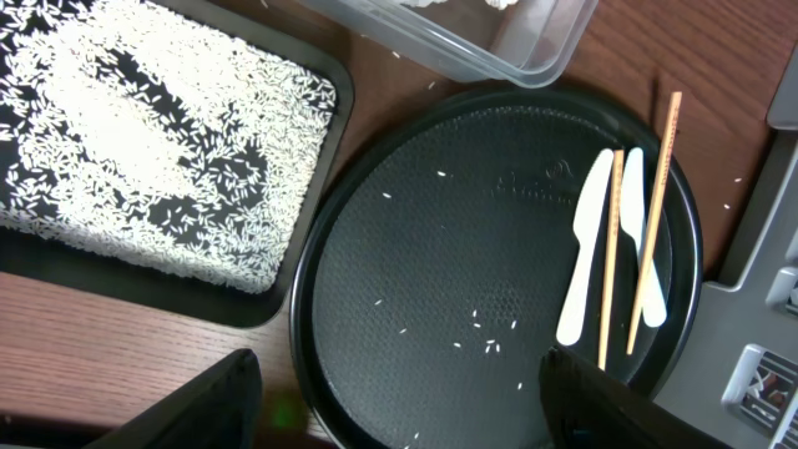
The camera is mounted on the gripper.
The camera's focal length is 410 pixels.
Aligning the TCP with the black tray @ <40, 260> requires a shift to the left.
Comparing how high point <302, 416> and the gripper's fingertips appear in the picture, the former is lower.
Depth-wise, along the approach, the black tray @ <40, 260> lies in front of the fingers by 14.8 cm.
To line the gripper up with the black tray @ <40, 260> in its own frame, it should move 23.0 cm to the left and 6.0 cm down.
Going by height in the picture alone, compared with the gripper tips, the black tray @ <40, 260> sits higher.
